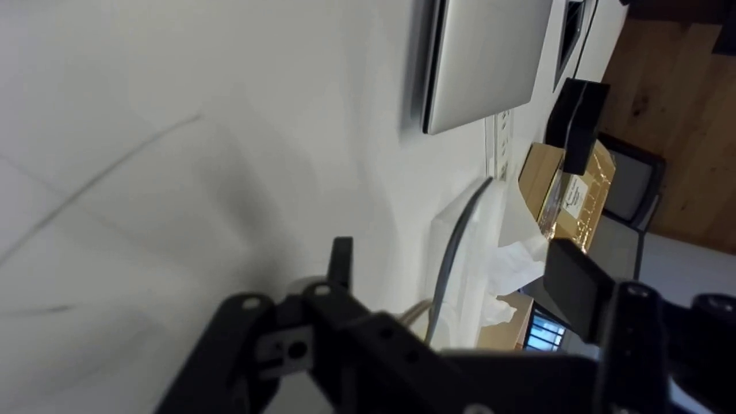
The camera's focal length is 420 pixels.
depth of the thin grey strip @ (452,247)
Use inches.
12.7
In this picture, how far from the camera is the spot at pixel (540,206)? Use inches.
23.4
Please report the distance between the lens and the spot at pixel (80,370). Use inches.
4.5
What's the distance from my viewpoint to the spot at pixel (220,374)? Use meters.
0.086
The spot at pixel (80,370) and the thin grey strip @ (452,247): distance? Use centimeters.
25.1
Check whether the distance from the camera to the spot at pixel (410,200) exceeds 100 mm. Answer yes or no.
Yes.
